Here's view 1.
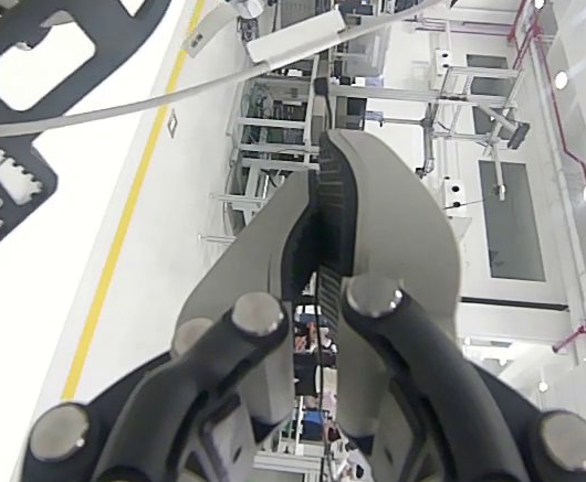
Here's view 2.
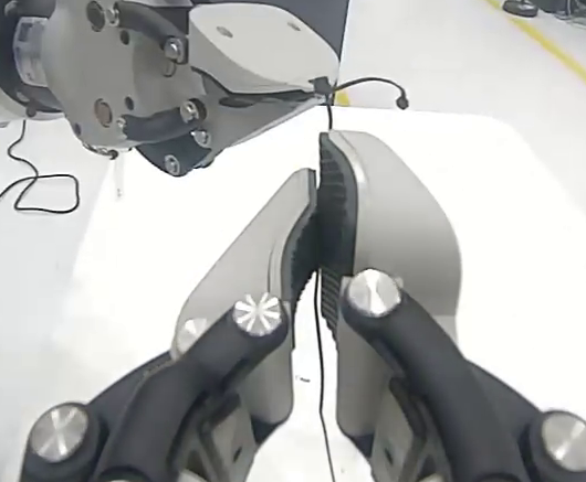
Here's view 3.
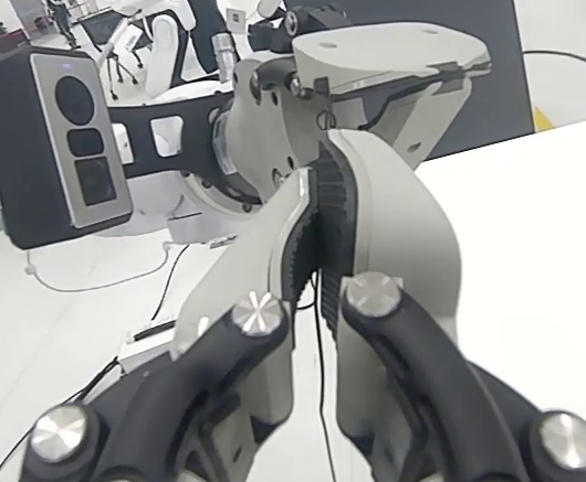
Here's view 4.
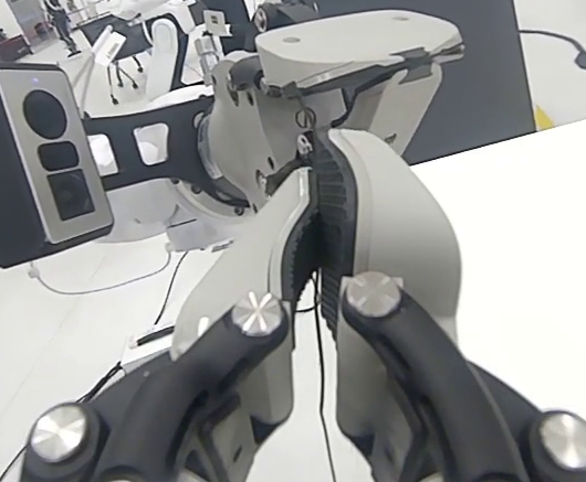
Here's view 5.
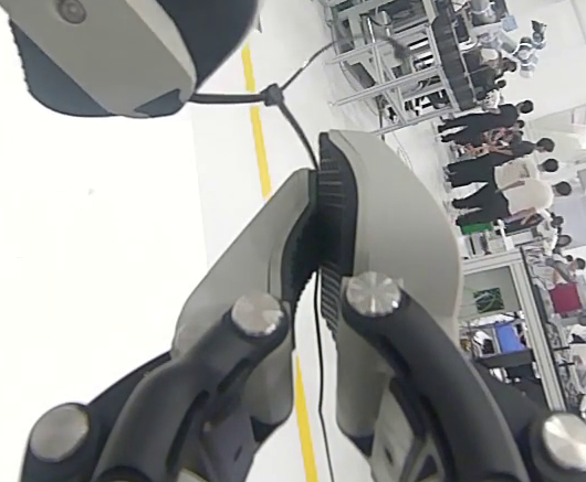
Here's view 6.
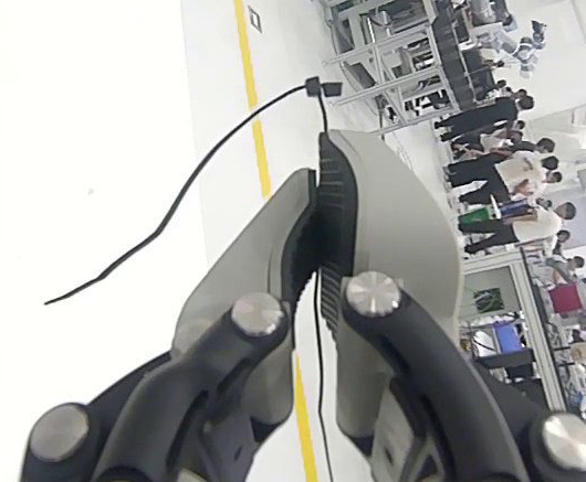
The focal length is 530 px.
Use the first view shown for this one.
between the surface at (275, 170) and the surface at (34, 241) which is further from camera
The surface at (275, 170)
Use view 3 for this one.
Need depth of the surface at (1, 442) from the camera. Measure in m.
Approx. 1.66 meters
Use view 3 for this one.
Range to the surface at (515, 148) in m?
Approx. 0.72 meters
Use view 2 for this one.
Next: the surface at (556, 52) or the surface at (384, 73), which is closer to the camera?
The surface at (384, 73)
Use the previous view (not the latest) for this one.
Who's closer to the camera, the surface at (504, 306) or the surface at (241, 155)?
The surface at (241, 155)
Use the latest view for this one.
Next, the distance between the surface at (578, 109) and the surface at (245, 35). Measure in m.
Approx. 4.77 meters
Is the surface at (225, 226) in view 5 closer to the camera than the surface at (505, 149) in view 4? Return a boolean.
False
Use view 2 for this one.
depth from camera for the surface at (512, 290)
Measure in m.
Approx. 0.56 meters
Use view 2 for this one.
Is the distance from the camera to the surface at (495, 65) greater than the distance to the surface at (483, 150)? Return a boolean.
True
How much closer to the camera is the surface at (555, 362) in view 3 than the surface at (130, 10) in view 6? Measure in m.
0.19 meters
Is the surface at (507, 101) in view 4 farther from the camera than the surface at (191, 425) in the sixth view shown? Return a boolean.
True
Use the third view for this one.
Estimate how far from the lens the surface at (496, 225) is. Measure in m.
Approx. 0.61 meters
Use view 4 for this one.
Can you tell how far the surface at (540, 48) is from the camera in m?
Approx. 2.77 meters
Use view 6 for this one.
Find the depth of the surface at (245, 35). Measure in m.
Approx. 2.67 meters
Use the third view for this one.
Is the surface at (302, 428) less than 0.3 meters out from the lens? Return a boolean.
False
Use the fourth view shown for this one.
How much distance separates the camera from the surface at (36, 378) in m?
Approx. 1.88 meters
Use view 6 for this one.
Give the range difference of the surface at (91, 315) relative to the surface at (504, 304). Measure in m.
Approx. -2.51 meters
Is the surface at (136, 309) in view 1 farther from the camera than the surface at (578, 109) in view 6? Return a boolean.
False
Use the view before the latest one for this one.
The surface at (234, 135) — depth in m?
Approx. 2.35 meters
